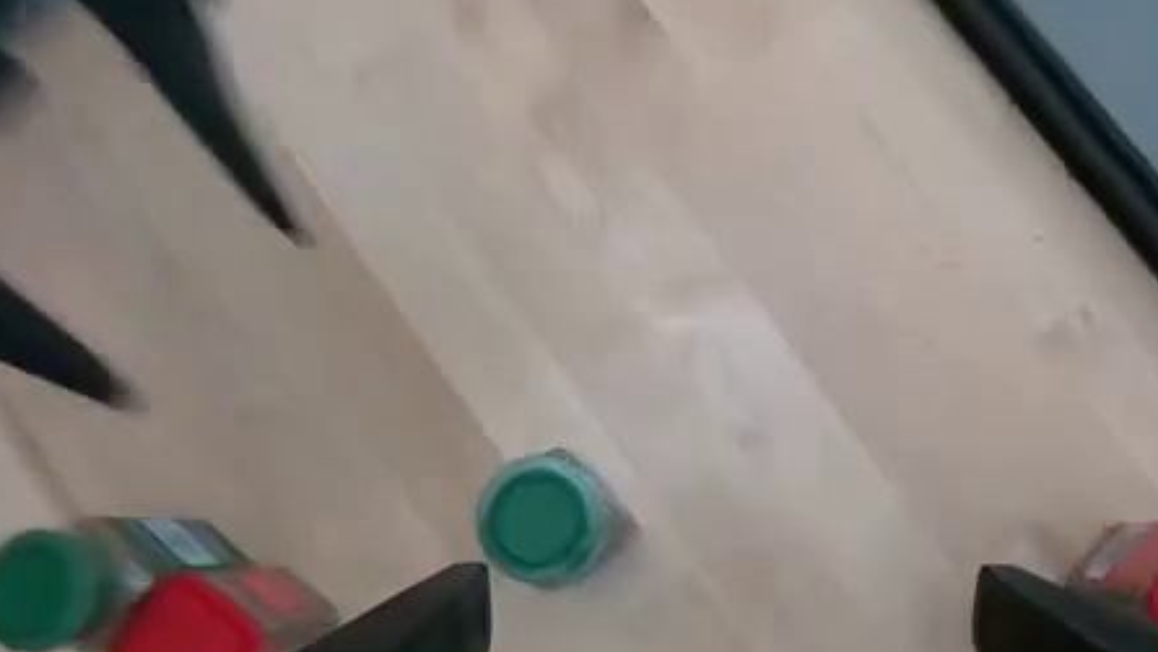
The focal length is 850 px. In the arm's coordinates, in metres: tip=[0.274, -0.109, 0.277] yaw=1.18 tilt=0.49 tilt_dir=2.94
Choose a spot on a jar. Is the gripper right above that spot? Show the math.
Jar: at (541, 520)
Going straight down, the gripper lands at: (734, 565)
Error right in the picture ≈ -0.066 m
Error up in the picture ≈ 0.016 m
Picture right, in the arm's axes = (cos(yaw), sin(yaw)) = (cos(1.18), sin(1.18)) = (0.381, 0.925)
Picture up, in the arm's axes = (-sin(yaw), cos(yaw)) = (-0.925, 0.381)
Move = error right × picture right + error up × picture up = -0.066 × (0.381, 0.925) + 0.016 × (-0.925, 0.381) = (-0.040, -0.055) m
New position = tip + move = (0.274, -0.109) + (-0.040, -0.055) = (0.234, -0.164) m
Length of the move = √((-0.040)² + (-0.055)²) = 0.068 m
Lined up (within 0.02 m)? 0.068 ≥ 0.02, so no
